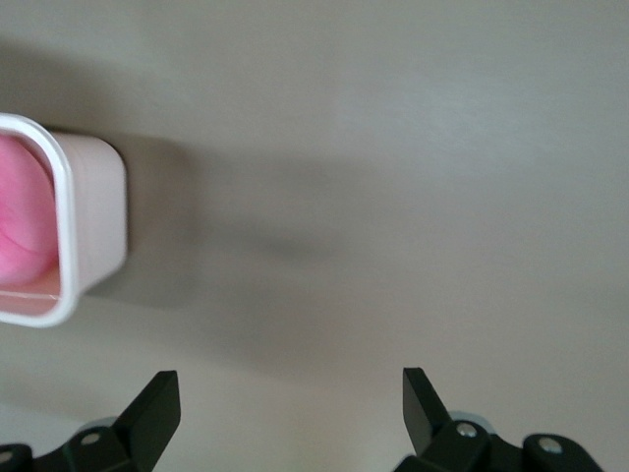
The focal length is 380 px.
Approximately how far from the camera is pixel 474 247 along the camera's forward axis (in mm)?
479

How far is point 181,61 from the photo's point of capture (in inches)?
19.05

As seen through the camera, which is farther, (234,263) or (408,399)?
(234,263)

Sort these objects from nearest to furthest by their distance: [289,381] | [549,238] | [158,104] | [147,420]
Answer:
[147,420] → [549,238] → [158,104] → [289,381]

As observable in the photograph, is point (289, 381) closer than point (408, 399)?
No

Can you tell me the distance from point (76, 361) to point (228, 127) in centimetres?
47.0

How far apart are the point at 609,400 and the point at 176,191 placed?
64.5cm

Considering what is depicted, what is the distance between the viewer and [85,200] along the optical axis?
0.428 m

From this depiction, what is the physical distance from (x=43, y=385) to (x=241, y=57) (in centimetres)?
63.6

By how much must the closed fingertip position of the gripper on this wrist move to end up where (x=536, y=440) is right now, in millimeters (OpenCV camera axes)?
(68, -7, -65)

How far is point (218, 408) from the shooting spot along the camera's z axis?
601 mm

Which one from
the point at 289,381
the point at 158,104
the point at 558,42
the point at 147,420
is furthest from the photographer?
the point at 289,381

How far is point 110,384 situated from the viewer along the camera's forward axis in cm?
62.6

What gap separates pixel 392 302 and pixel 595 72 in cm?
35.2

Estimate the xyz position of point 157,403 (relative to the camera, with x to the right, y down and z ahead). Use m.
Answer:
(-0.054, 0.057, 0.129)

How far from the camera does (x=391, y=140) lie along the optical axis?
465 mm

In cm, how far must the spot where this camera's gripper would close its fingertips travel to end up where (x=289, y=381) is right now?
43.4

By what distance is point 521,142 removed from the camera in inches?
17.41

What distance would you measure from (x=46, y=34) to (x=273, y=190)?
368mm

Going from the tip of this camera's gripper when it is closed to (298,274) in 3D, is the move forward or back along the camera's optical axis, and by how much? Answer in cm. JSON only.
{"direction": "forward", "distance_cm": 36.3}

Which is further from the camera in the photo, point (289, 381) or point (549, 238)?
point (289, 381)

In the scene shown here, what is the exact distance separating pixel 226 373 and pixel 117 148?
36.4 cm

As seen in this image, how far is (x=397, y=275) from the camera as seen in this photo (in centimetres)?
50.4

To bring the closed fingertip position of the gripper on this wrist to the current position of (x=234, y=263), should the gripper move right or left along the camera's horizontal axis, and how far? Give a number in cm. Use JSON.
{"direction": "left", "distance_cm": 10.6}

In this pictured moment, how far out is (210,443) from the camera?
0.620 meters

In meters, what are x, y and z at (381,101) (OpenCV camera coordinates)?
(0.078, -0.164, 0.457)

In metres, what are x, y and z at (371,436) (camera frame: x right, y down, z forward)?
(0.081, 0.298, 0.567)
